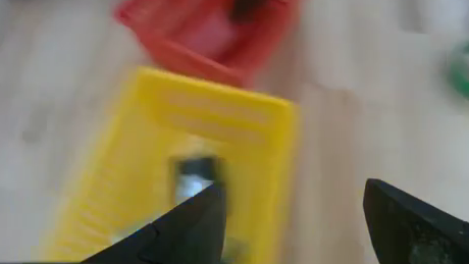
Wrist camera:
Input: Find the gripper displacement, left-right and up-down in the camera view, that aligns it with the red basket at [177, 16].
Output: 0.094 metres left, 0.058 metres up
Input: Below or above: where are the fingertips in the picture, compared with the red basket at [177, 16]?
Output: below
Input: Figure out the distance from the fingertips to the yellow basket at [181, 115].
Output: 0.157 metres
